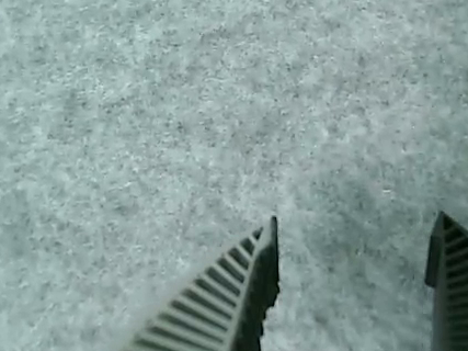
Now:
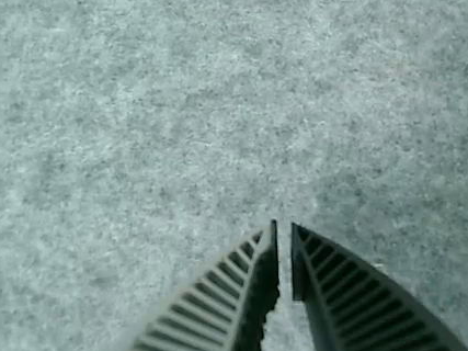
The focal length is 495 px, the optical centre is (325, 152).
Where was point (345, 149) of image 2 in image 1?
[354, 83]
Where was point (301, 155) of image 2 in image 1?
[312, 89]
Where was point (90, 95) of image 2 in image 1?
[109, 37]
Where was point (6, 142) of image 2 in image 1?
[31, 85]
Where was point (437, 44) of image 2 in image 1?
out of view
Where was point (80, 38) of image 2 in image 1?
out of view
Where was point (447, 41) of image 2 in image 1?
out of view
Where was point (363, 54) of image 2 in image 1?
out of view
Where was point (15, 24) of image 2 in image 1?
out of view
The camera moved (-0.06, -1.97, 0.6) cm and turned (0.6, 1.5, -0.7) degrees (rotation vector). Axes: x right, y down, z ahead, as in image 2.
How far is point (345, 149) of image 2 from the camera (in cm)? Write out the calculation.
Match in image 1: (354, 83)
Lens distortion: small
With the camera's turn undone = (354, 83) rotated by (-0.6, -1.5, 0.7) degrees = (342, 89)
Disparity in y = 89 - 149 = -60 px
Pixels from centre = 89 - 152 = -63 px
Depth = (focal length * move down - pixels from centre * move ahead) / disparity = (495 * (-1.97) - (-63) * 0.6) / (-60) = (-975.15 - (-37.8)) / (-60) = -937.35 / (-60) = 15.6 cm
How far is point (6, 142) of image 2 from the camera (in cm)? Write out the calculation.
Match in image 1: (31, 85)
Lens distortion: small
With the camera's turn undone = (31, 85) rotated by (-0.6, -1.5, 0.7) degrees = (14, 86)
Disparity in y = 86 - 142 = -56 px
Pixels from centre = 86 - 152 = -66 px
Depth = (focal length * move down - pixels from centre * move ahead) / disparity = (495 * (-1.97) - (-66) * 0.6) / (-56) = (-975.15 - (-39.6)) / (-56) = -935.55 / (-56) = 16.7 cm
